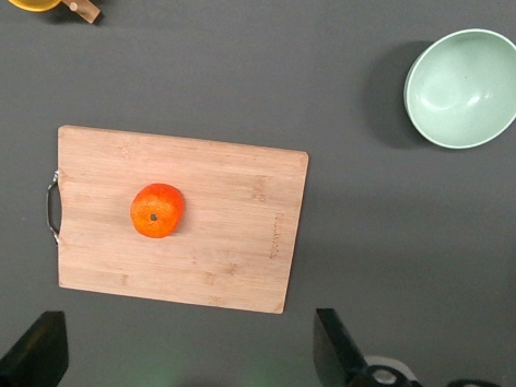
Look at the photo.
Set the gripper width for the orange seen at column 157, row 206: how wide is it?
Options: 1.3 inches | 2.5 inches
2.5 inches
the depth at the orange seen at column 157, row 206?
Options: 20.5 inches | 6.4 inches | 36.7 inches | 11.4 inches
20.5 inches
